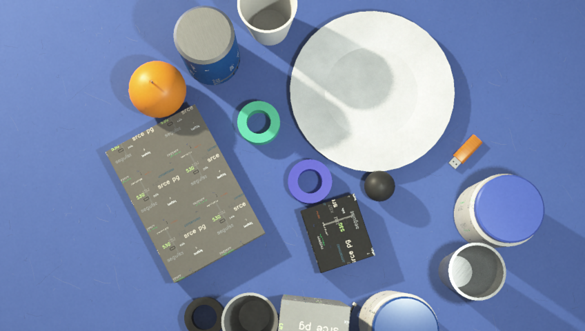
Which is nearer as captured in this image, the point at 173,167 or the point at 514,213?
the point at 514,213

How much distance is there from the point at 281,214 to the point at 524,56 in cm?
39.2

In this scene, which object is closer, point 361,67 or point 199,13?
point 199,13

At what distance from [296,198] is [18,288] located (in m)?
0.379

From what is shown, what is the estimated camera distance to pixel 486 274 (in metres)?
0.924

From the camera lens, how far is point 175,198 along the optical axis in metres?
0.968

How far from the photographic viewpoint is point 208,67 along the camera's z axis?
927mm

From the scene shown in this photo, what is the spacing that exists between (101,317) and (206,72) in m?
0.342

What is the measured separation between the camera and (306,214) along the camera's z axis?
0.963 meters

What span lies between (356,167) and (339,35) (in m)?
0.180

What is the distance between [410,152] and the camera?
989mm

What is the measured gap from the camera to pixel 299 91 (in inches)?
39.38

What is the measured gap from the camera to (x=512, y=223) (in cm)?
87.6

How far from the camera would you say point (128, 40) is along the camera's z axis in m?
1.024

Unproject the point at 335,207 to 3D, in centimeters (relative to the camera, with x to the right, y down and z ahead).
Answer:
(5.5, 5.4, 96.5)

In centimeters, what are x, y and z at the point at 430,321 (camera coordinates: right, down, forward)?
(15.1, 17.1, 82.9)

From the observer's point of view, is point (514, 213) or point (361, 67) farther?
point (361, 67)

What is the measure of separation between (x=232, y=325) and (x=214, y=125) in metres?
0.266

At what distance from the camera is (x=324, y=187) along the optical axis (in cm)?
97.7

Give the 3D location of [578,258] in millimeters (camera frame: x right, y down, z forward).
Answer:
(372, 121, 983)

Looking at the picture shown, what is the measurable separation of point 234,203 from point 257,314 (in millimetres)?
146
